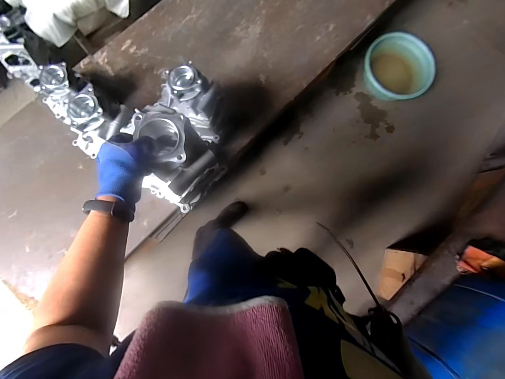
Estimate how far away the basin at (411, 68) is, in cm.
133.9
